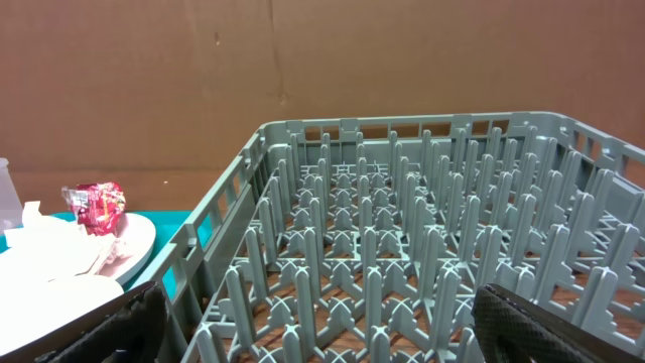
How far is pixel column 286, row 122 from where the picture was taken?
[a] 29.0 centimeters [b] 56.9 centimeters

b

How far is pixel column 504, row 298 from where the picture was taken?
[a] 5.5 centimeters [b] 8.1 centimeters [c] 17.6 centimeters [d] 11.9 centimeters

b

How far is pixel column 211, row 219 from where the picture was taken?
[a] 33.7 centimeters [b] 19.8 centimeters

a

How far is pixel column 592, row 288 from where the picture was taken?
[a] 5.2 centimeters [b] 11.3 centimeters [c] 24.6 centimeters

c

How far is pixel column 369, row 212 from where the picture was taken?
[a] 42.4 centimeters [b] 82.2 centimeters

a

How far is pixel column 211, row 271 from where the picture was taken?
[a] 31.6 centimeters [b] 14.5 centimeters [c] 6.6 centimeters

a

